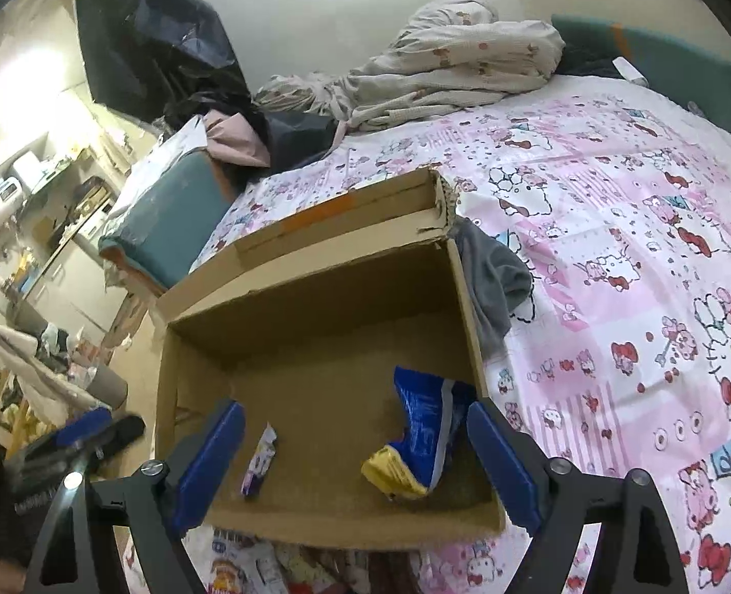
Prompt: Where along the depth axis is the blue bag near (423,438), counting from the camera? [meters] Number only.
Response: 0.202

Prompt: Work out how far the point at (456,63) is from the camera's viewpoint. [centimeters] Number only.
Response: 67.2

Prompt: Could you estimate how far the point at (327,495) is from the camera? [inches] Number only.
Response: 9.3

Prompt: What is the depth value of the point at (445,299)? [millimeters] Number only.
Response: 264

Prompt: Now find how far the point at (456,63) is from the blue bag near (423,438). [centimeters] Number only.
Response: 91.1

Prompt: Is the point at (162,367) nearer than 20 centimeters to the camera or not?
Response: no

